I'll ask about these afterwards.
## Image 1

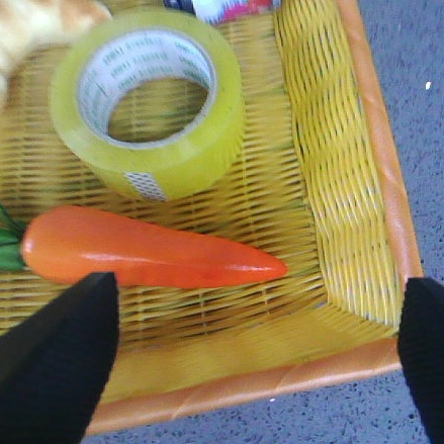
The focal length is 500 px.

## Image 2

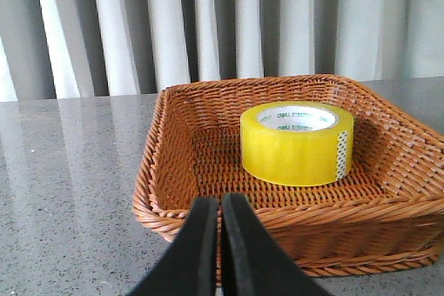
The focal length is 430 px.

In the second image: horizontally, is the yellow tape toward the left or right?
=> right
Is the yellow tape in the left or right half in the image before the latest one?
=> left
